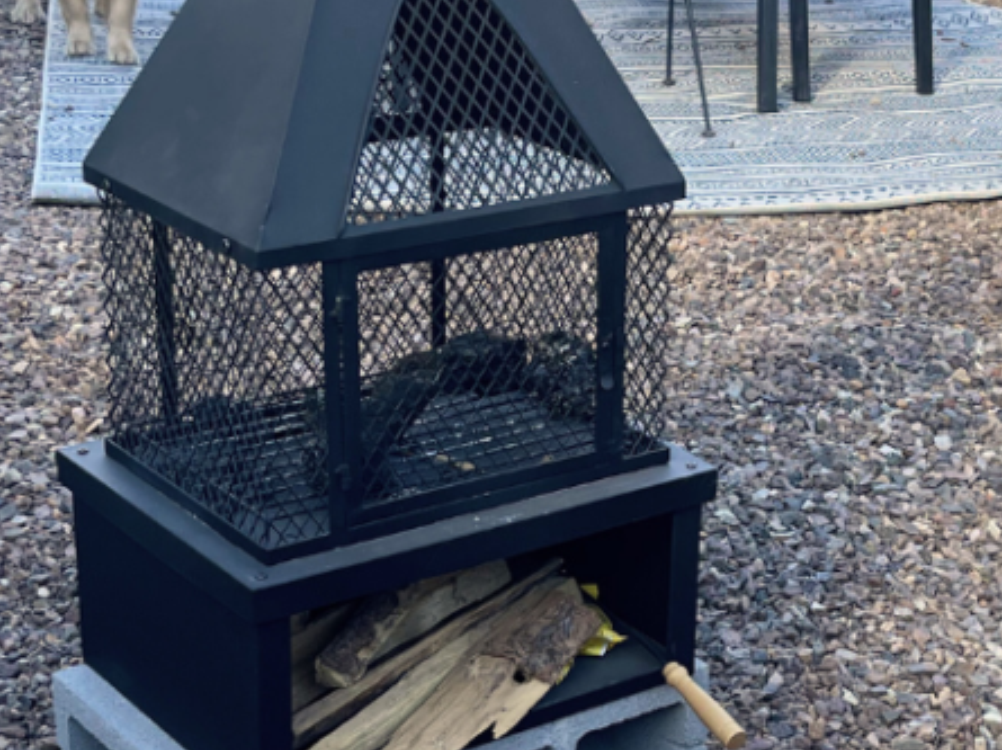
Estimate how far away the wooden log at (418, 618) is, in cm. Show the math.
Opposite edges: (316, 680), (503, 561)
True size ≈ 26.7 cm
Apparent size = sqrt((503 - 316)^2 + (680 - 561)^2) = 222 px
Focal length ≈ 1990 px
Depth = focal length * true size / apparent size = 1990 * 26.7 / 222 = 239.3 cm
